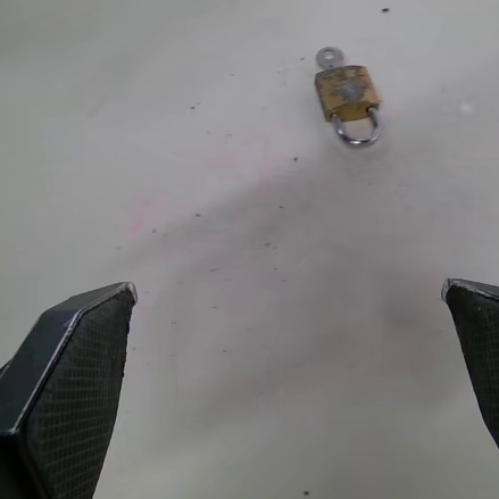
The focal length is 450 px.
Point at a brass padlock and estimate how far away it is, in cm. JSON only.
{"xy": [346, 90], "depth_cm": 18.9}
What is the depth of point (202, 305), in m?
0.157
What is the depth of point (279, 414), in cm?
13.1
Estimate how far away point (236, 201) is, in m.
0.178
